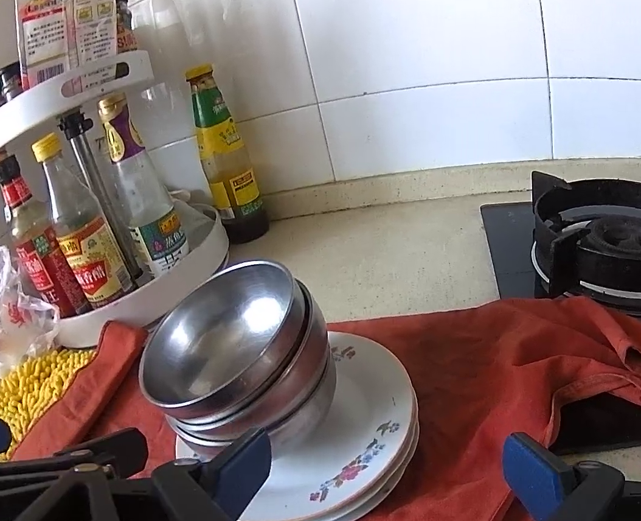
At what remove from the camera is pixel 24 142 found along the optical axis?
1.609ft

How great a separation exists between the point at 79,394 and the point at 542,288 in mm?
488

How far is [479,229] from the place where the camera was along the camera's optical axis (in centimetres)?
54.2

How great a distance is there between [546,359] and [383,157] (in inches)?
17.64

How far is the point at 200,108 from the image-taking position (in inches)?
23.37

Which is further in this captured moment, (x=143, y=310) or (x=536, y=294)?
(x=143, y=310)

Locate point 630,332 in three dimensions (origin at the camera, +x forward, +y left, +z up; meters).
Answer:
(0.287, -0.239, -0.049)

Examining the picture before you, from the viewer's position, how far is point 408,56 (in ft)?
1.90

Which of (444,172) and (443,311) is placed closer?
(443,311)

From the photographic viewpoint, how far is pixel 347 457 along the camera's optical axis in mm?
264

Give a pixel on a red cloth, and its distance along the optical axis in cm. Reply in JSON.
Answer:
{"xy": [478, 378], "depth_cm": 32.0}

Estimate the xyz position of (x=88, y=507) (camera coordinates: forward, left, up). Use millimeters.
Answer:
(72, 48, -46)

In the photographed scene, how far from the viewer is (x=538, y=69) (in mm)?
541

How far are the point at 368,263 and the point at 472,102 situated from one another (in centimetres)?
28.3

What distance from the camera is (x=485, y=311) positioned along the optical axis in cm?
38.3

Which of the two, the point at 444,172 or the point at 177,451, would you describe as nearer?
the point at 177,451

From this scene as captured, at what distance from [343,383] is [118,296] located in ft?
1.04

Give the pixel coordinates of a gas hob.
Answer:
(625, 250)

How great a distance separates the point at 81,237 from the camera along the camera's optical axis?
1.496 ft
